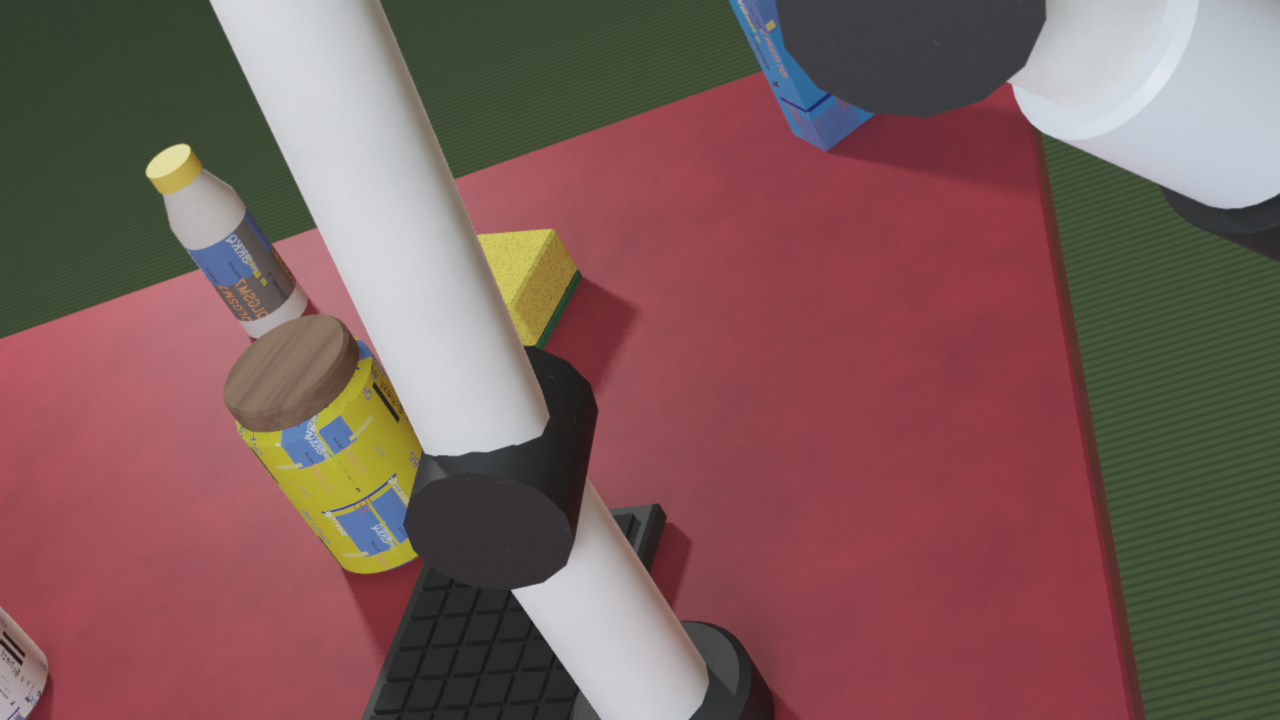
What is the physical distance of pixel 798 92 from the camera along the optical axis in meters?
1.228

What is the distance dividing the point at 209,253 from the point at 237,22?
2.075ft

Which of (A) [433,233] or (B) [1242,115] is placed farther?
(A) [433,233]

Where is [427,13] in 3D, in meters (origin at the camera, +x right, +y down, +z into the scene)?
(-0.333, -0.543, 3.443)

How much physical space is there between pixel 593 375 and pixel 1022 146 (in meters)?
0.262

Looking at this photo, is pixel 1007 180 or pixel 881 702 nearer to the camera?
pixel 881 702

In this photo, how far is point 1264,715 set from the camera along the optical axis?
1849 millimetres

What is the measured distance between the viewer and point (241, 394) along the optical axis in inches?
43.13

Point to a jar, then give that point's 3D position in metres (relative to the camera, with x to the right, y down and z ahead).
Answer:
[330, 437], at (-0.153, 0.038, 1.085)

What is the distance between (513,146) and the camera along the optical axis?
304.0cm

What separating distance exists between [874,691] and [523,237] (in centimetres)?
40.7

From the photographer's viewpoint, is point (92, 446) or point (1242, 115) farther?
point (92, 446)

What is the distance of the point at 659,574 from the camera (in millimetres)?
1060

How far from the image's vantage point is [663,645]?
2.997 ft

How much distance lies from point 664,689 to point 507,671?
134mm

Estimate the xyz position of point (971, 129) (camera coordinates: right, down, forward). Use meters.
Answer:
(0.183, -0.127, 1.212)

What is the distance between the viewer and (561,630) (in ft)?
2.927

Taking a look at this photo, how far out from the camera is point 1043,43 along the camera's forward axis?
22.46 inches
